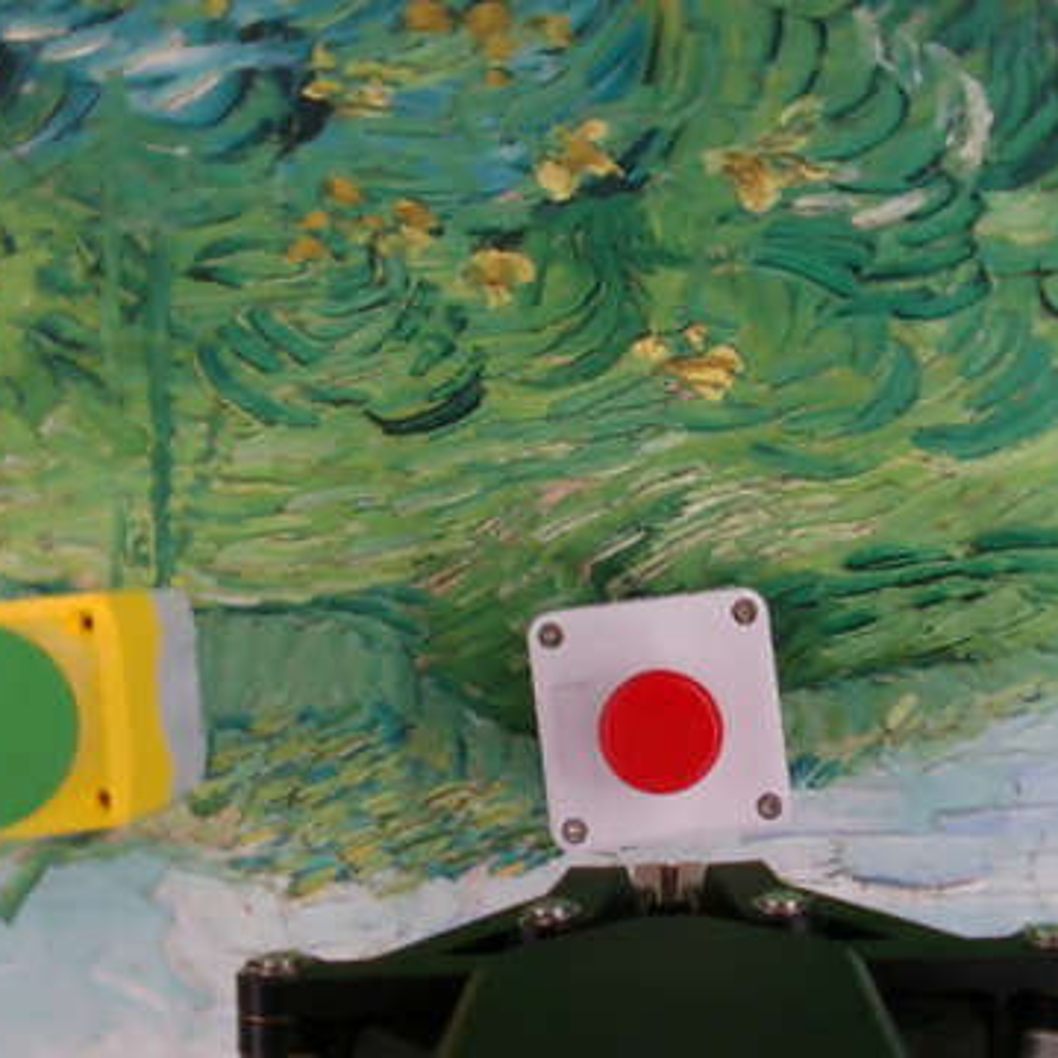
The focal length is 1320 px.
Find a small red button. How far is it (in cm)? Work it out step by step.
Position in the image: (659, 721)
Edges: (661, 671), (661, 792)
Size in pixels = 792 − 671 = 121 px
True size ≈ 3.4 cm
Depth = focal length × true size / size in pixels = 1320 × 3.4 / 121 = 37.1 cm
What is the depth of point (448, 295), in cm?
46.2
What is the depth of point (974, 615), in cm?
46.3
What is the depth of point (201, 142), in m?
0.461
